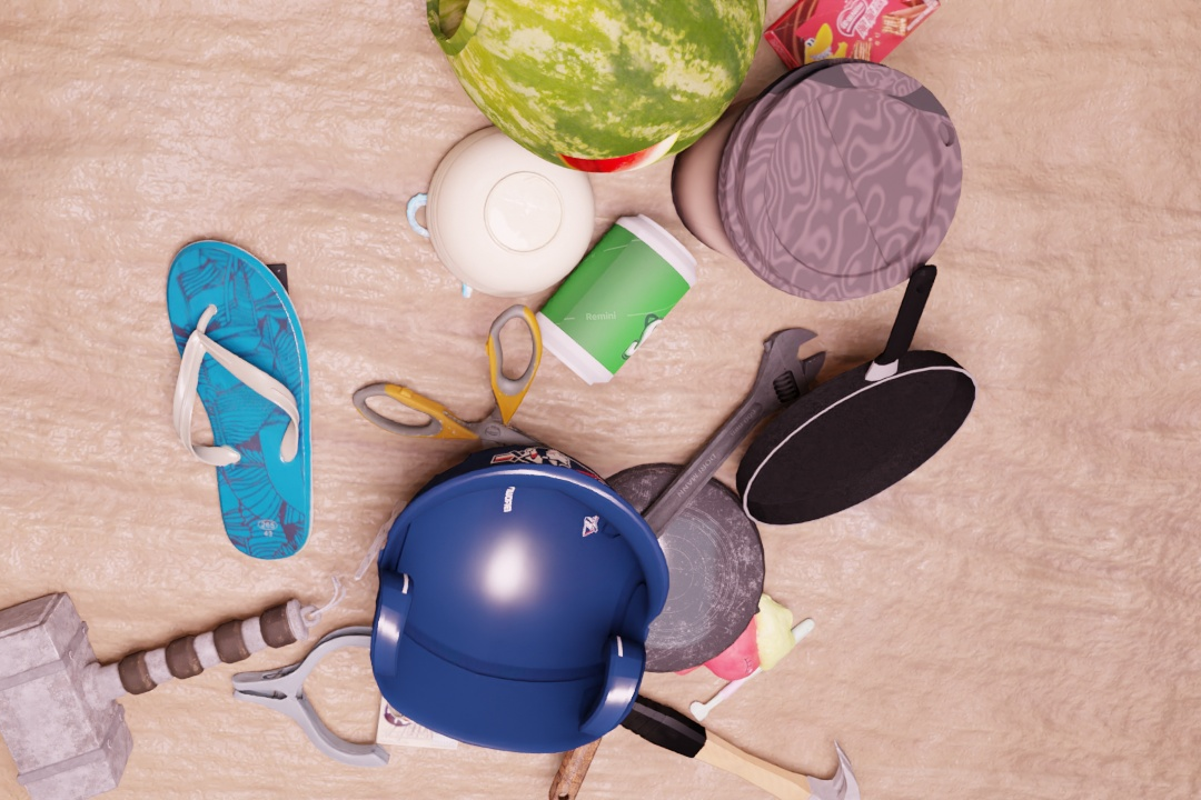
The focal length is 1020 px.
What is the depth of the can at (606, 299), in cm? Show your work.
Opposite edges: (670, 233), (559, 360)
Actual size ≈ 14.8 cm
Apparent size = √((670 − 559)² + (360 − 233)²) = 169 px
Distance = focal length × actual size ÷ apparent size = 1020 × 14.8 ÷ 169 = 89.3 cm
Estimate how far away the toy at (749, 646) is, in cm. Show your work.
Opposite edges: (681, 674), (768, 596)
Actual size ≈ 11.6 cm
Apparent size = √((768 − 681)² + (674 − 596)²) = 117 px
Distance = focal length × actual size ÷ apparent size = 1020 × 11.6 ÷ 117 = 101.1 cm
